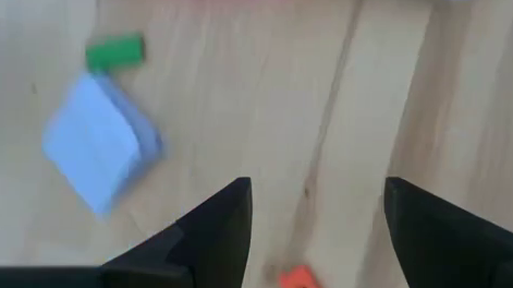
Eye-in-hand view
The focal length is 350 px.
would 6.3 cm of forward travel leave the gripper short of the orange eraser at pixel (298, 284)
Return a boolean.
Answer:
True
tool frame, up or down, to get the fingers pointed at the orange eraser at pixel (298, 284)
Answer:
Down
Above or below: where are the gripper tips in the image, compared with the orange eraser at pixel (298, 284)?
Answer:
Above
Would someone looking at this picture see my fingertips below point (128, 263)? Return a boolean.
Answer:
False
